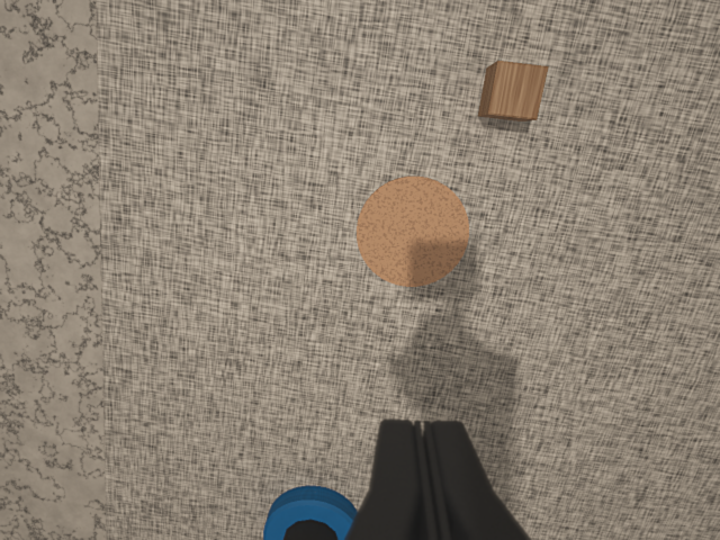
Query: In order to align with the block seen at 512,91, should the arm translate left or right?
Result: right
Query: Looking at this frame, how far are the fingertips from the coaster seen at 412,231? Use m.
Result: 0.247 m
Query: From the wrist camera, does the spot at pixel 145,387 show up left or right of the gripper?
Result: left
